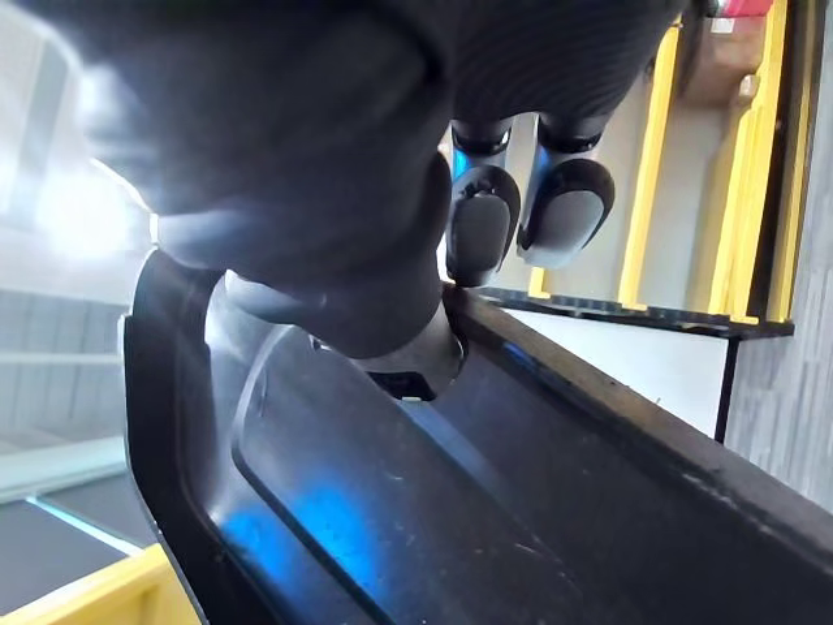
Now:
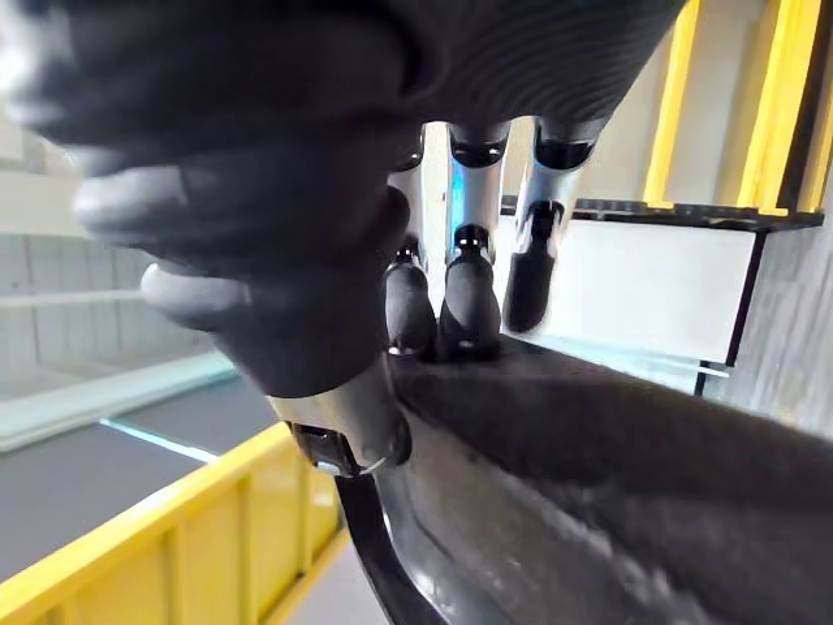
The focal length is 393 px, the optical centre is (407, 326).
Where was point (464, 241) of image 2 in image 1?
moved
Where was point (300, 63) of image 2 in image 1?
on the gripper
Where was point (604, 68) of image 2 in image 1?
on the gripper
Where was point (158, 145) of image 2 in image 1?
on the gripper
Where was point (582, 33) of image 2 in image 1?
on the gripper
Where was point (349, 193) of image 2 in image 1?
on the gripper
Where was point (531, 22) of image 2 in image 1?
on the gripper
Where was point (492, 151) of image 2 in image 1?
on the gripper
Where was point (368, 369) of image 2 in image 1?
on the gripper
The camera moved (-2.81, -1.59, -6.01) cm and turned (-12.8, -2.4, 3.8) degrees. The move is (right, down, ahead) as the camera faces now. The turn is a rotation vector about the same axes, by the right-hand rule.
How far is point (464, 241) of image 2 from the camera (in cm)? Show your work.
In image 1: it moved, so can't triangulate
Depth by eye ≈ 14.1 cm
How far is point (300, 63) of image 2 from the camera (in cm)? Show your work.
In image 1: it moves with the camera, so can't triangulate
Depth by eye ≈ 4.8 cm
